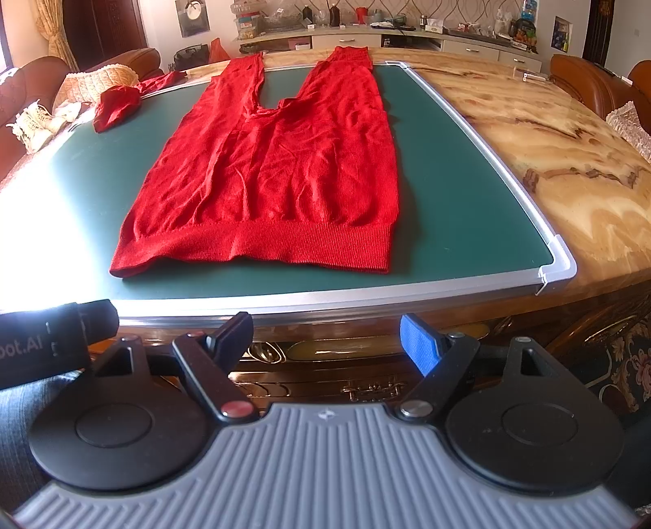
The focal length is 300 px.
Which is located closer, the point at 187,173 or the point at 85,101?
the point at 187,173

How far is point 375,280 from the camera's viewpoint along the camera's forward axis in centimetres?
21.3

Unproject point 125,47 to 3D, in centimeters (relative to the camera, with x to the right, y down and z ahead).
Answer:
(-181.9, -182.1, 183.9)

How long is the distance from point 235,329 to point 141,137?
47.7cm

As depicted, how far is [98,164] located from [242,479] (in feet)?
1.74

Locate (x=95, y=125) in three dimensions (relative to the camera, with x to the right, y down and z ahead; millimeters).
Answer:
(-501, -268, 478)

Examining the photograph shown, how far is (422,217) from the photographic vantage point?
0.26 m

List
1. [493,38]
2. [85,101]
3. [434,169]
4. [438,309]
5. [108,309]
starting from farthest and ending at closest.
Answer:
[493,38], [85,101], [434,169], [438,309], [108,309]

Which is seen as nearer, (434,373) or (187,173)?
(434,373)

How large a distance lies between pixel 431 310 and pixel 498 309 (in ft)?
0.20

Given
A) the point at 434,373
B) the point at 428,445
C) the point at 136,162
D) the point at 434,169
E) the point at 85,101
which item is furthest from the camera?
the point at 85,101

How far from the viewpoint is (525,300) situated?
20.9cm

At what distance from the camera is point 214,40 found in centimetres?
171.3

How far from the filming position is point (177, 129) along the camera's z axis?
1.356ft

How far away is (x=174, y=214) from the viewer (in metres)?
0.27

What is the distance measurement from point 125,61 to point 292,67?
127.6 centimetres

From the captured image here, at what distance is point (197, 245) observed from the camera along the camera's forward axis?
0.767 feet

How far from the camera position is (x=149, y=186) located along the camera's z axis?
0.31 m

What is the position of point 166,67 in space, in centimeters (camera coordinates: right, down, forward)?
(-130.0, -147.6, 190.4)

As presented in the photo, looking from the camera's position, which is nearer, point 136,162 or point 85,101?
point 136,162

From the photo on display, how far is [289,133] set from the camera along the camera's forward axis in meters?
0.36

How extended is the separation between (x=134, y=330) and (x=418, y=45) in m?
2.33

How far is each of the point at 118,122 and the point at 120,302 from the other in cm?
51.0
